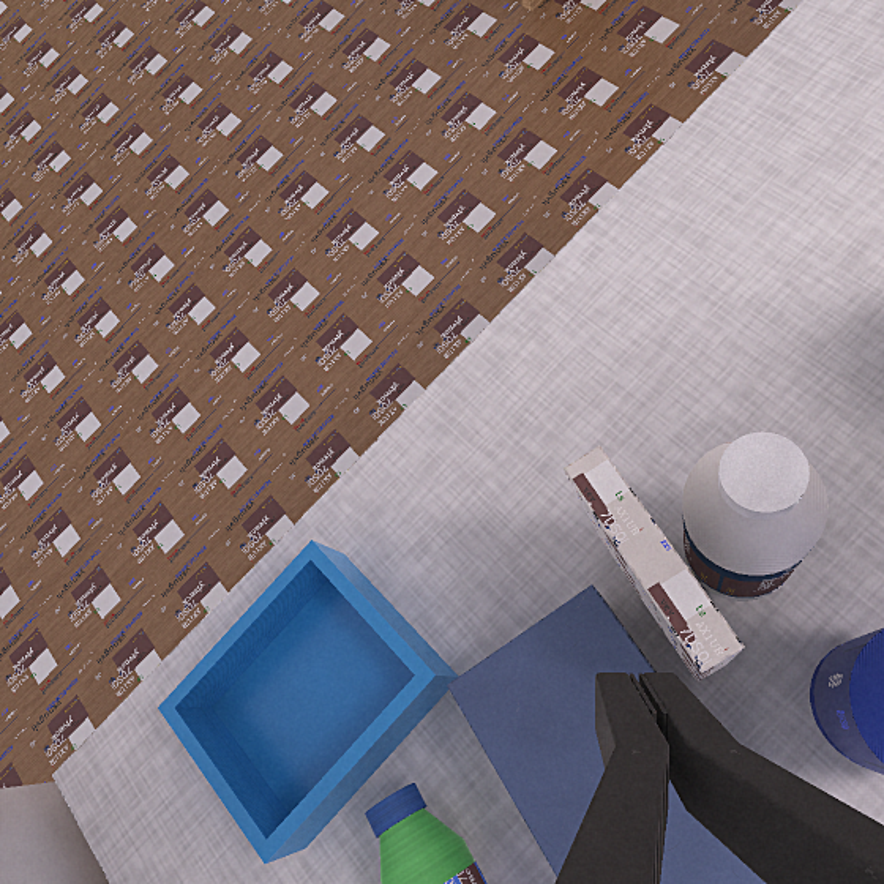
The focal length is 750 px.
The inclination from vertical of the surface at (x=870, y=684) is 28°.
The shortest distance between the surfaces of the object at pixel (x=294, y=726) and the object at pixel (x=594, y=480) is 11.1 centimeters.
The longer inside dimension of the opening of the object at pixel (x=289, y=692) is 11.4 centimeters.
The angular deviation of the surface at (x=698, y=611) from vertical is 90°.
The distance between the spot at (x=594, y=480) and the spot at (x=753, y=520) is 6.1 centimeters.
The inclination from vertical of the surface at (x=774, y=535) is 26°.
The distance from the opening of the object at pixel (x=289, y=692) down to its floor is 3.7 centimeters.
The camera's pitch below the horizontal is 65°.
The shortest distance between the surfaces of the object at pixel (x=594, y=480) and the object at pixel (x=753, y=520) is 1.3 centimeters.
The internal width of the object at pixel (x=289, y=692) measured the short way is 9.1 centimeters.
